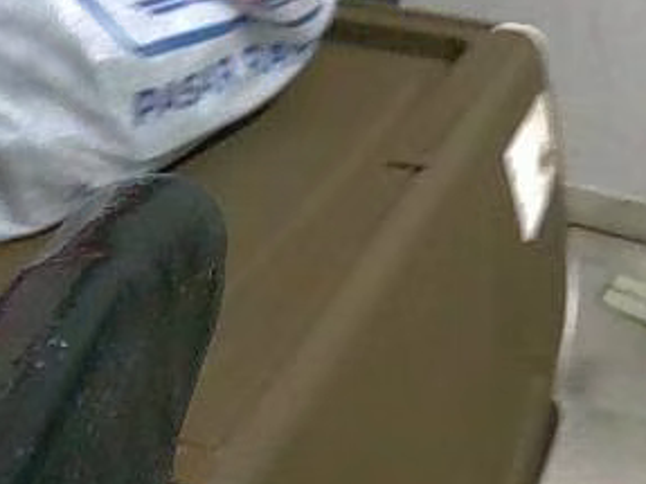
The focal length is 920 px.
What distance is the spot at pixel (165, 3) from the camera at (cm)? No need to be exact. Reply in plain English.

The spot at pixel (165, 3) is at a depth of 36 cm.

What distance is the spot at pixel (469, 97) from the camera at (cm)? No need to be exact. Reply in plain English.

The spot at pixel (469, 97) is at a depth of 45 cm.

What distance is the spot at pixel (122, 118) from the camera at (cm)? No need to be exact. Reply in plain English.

The spot at pixel (122, 118) is at a depth of 35 cm.

What distance is the spot at pixel (392, 266) from the camera at (cm)? No need to be exact. Reply in plain English.

The spot at pixel (392, 266) is at a depth of 33 cm.

What distance is the spot at pixel (451, 383) from the camera at (cm)? No need to be exact. Reply in plain English.

The spot at pixel (451, 383) is at a depth of 37 cm.

What distance is the spot at pixel (325, 192) from the camera at (cm)? No need to be exact. Reply in plain English.

The spot at pixel (325, 192) is at a depth of 38 cm.

Where along the depth axis is the spot at pixel (16, 386), counting from the camera (cm)? No need to be exact. Reply in plain English.

The distance between the camera and the spot at pixel (16, 386) comes out to 6 cm.

Find the distance between the spot at pixel (165, 3) and the spot at pixel (325, 192). [cm] No need to be exact. Reply in plain English.

In the real scene, the spot at pixel (165, 3) and the spot at pixel (325, 192) are separated by 10 cm, point to point.

